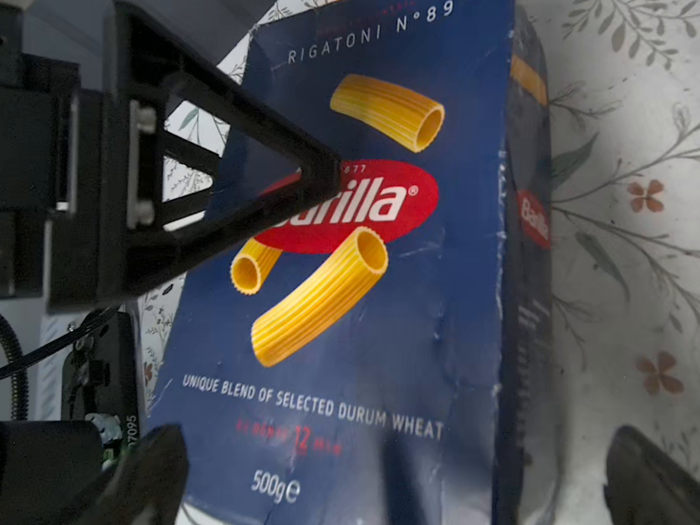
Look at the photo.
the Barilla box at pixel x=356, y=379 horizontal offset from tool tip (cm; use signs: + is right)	-1.4
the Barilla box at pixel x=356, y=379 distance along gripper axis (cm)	3.1
